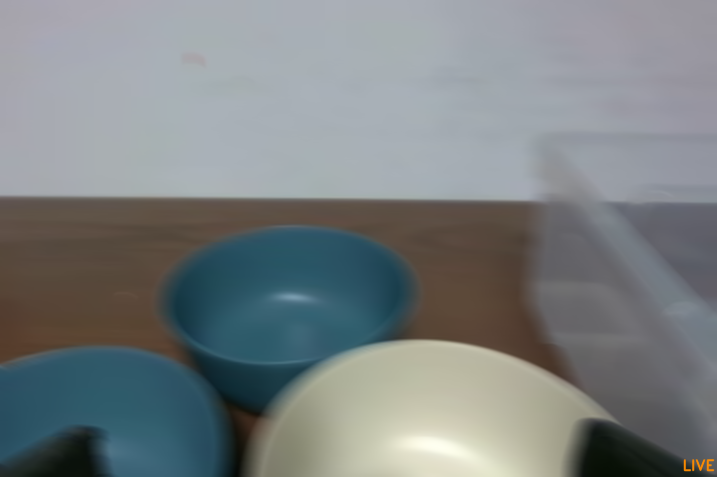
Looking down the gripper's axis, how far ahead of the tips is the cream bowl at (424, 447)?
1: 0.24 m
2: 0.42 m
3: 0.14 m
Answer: 3
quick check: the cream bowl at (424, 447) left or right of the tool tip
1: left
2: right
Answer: 2
